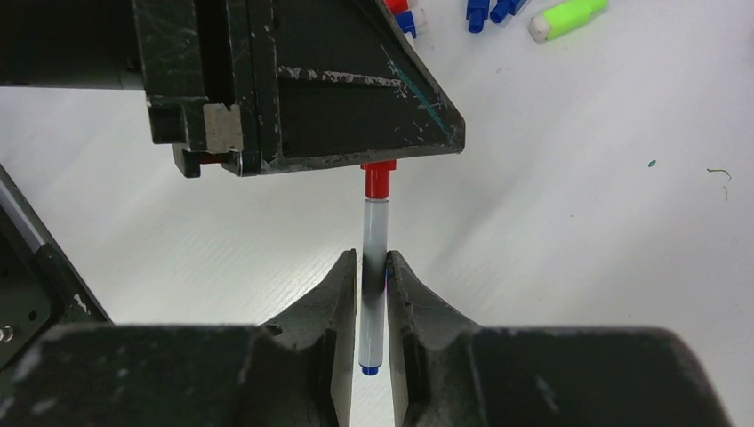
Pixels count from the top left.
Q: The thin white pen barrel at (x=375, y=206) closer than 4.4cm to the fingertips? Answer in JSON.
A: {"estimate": true}
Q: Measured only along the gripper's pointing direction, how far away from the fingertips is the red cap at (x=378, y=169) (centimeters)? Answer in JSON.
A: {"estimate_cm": 1.1}
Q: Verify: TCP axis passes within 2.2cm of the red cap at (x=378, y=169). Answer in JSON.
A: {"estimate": false}
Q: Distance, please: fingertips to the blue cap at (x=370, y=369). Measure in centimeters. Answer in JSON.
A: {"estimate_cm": 4.7}
